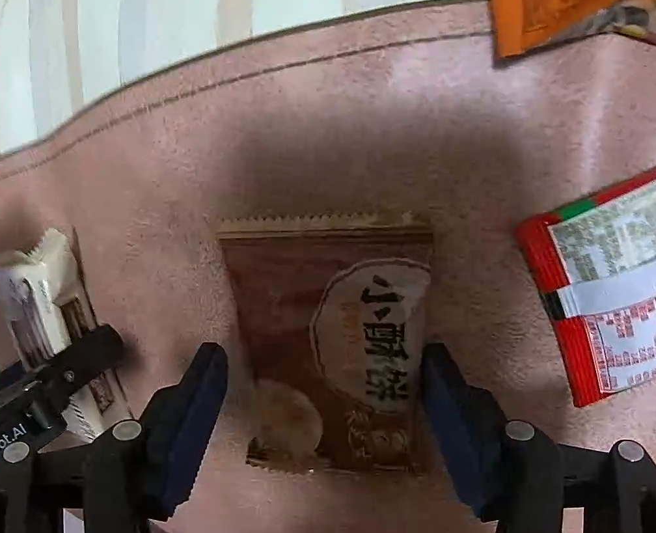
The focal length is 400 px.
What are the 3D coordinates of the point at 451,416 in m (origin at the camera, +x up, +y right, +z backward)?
(-0.034, 0.028, -0.082)

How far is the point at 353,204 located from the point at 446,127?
34 millimetres

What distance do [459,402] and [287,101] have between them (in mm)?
95

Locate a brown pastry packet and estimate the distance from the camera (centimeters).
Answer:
[343,346], 11.3 centimeters

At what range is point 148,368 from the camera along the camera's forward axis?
0.529 feet

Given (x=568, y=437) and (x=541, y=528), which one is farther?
(x=568, y=437)

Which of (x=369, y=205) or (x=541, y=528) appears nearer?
(x=541, y=528)

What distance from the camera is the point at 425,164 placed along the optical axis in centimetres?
10.4

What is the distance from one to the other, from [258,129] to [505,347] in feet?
0.333

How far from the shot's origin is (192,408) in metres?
0.080

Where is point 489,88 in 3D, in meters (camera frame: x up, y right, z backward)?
(0.047, 0.044, -0.092)

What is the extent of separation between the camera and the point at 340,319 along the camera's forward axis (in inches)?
4.42

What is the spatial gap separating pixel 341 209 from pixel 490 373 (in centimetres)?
6.9

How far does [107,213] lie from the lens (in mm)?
145

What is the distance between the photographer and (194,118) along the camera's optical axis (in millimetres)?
122

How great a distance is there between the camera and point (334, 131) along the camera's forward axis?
110 millimetres

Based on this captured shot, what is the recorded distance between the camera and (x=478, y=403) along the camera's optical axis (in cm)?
8.0
